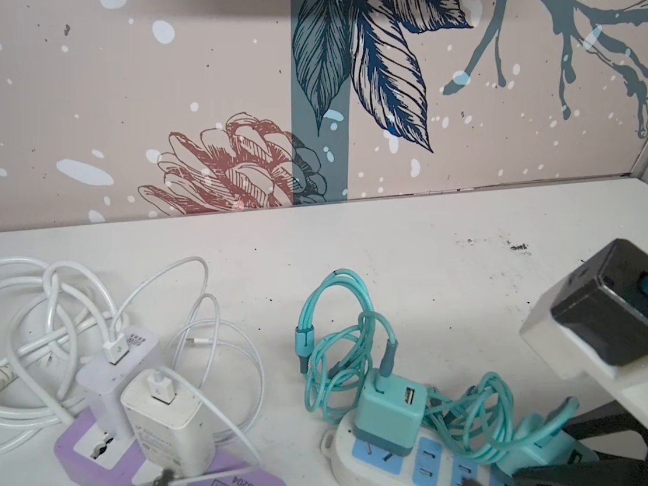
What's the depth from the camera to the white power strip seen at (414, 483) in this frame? 25.5 cm
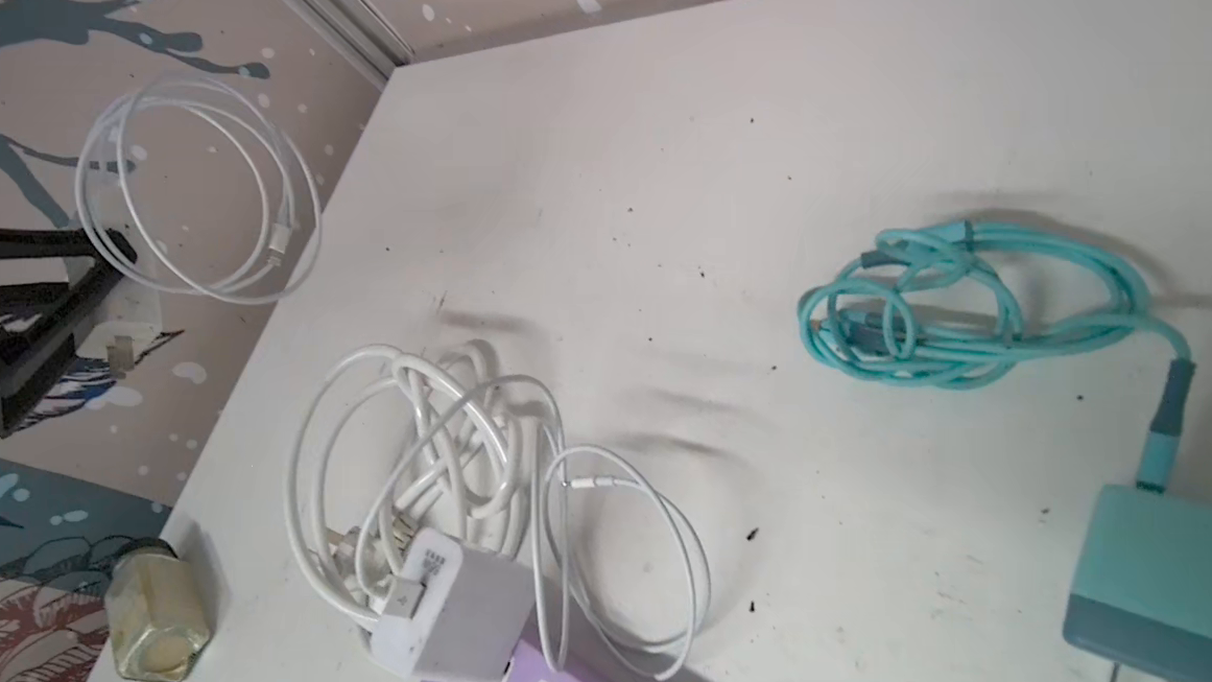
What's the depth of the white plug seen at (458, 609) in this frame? 27.1 cm
